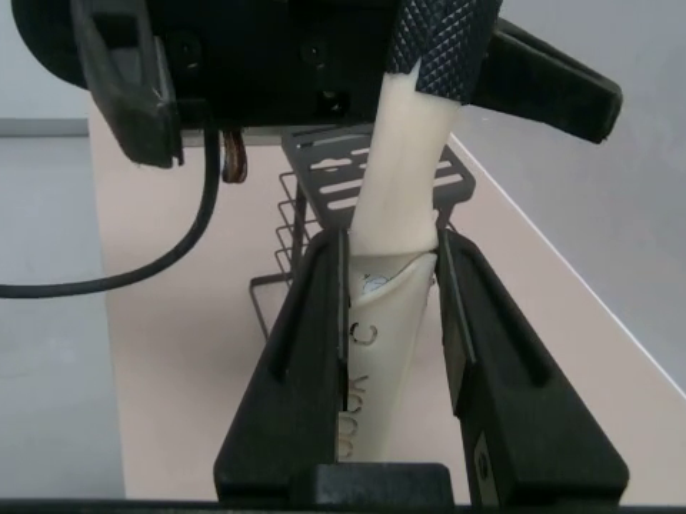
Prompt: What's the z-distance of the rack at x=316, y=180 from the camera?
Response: It's about 33.8 cm away.

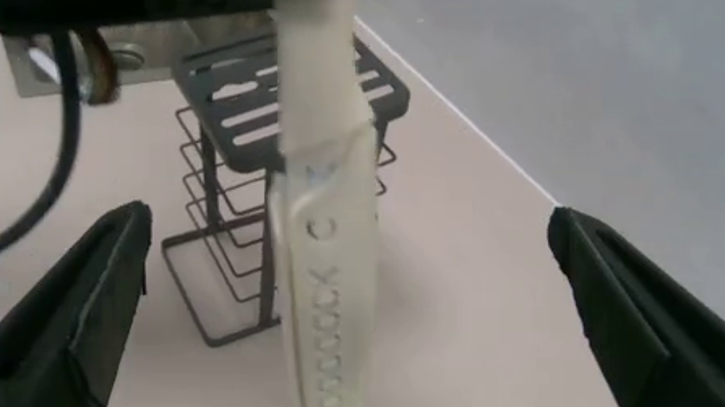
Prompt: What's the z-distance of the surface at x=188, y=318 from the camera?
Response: It's about 44.8 cm away.

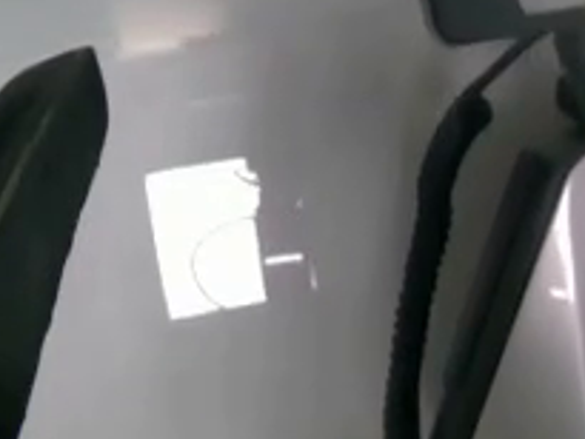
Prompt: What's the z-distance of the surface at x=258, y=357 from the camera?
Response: It's about 69.6 cm away.

